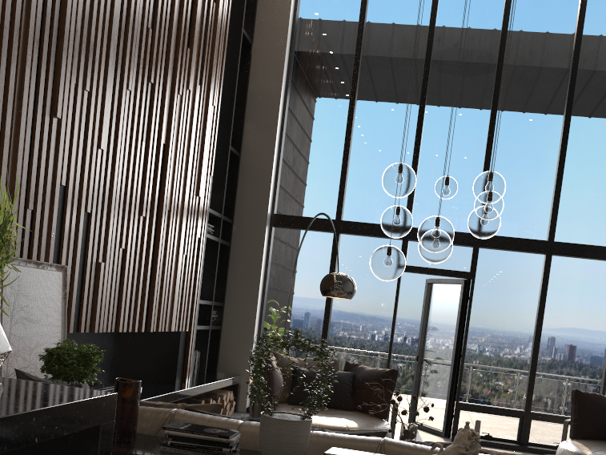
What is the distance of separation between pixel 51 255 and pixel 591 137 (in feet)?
21.4

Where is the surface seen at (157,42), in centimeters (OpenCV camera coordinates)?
(-116, -144, 602)

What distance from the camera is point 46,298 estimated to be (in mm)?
4455

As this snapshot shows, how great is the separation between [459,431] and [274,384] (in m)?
3.77

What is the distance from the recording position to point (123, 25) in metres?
5.41

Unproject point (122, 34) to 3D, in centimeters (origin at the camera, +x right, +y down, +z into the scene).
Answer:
(-129, -134, 540)

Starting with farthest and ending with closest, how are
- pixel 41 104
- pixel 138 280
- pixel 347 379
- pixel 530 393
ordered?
1. pixel 530 393
2. pixel 347 379
3. pixel 138 280
4. pixel 41 104

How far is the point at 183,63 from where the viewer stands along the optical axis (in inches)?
257

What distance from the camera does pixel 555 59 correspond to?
28.6 feet

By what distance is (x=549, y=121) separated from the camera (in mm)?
8639

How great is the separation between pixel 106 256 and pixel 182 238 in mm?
1502

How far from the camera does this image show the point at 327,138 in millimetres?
9119

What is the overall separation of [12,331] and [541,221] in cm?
637

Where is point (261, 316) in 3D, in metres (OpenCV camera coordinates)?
(-0.53, 1.12, 8.85)

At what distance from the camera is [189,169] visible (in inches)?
268

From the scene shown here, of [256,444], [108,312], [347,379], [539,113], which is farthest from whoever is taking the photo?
[539,113]

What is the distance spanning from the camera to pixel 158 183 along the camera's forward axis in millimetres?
6133

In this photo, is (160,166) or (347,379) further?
(347,379)

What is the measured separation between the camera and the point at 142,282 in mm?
5914

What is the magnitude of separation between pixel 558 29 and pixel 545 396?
4.37 metres

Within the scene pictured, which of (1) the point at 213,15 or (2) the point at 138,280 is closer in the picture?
(2) the point at 138,280

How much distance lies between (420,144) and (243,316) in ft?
9.93

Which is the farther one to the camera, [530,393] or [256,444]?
[530,393]
